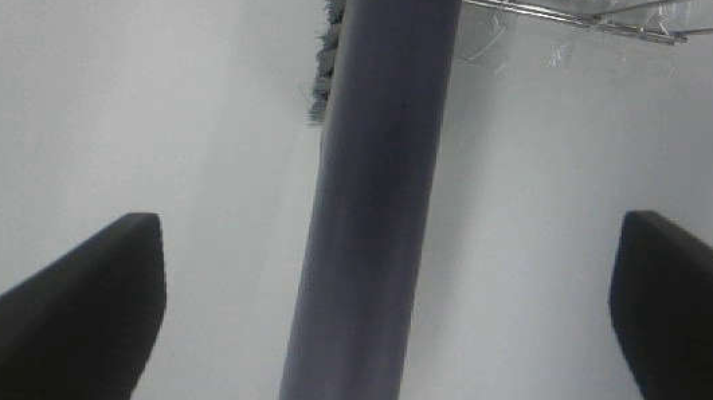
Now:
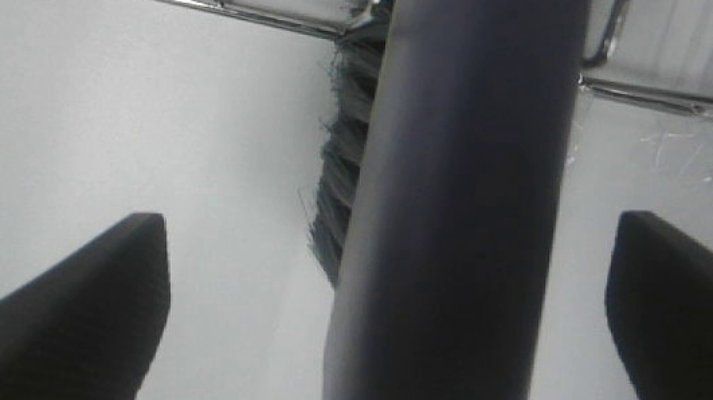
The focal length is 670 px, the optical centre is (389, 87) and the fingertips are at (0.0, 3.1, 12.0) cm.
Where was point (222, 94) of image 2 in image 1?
[241, 13]
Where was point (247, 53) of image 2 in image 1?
out of view
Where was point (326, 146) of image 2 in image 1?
[320, 53]
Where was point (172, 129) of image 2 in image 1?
[204, 40]
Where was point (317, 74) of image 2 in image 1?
out of view
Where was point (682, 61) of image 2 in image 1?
out of view
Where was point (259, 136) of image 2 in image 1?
[270, 45]
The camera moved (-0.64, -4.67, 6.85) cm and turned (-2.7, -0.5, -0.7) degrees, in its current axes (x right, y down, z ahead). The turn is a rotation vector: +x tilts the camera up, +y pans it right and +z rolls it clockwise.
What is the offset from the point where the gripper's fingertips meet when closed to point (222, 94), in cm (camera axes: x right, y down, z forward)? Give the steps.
Same point in image 1: (241, 13)
Lens distortion: small
Corrected for the turn = (241, 13) rotated by (2.7, 0.5, 0.7) degrees = (247, -21)
Shift in y = -21 - 94 = -115 px
Pixels from centre = -21 - 87 = -108 px
Depth = (focal length * move down - pixels from centre * move ahead) / shift = (670 * (-4.67) - (-108) * 6.85) / (-115) = (-3128.9 - (-739.8)) / (-115) = -2389.1 / (-115) = 20.8 cm
Right of the camera = (x - centre x) * depth / focal length = (222 - 389) * 20.8 / 670 = -5.2 cm
Down from the camera = (y - centre y) * depth / focal length = (94 - 87) * 20.8 / 670 = 0.2 cm
Offset = (right, down, depth) - fingertips = (-5.2, 0.2, 20.8) - (0.0, 3.1, 12.0) = (-5.2, -2.9, 8.8) cm
Is that point where the fingertips would close? no
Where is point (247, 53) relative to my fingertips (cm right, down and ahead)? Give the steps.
Same point in image 1: out of view, so can't triangulate
Estimated depth ≈ 20.6 cm
Right of the camera = (x - centre x) * depth / focal length = (247 - 389) * 20.6 / 670 = -4.4 cm
Down from the camera = (y - centre y) * depth / focal length = (53 - 87) * 20.6 / 670 = -1.0 cm
Offset = (right, down, depth) - fingertips = (-4.4, -1.0, 20.6) - (0.0, 3.1, 12.0) = (-4.4, -4.1, 8.6) cm
Is that point where the fingertips would close? no
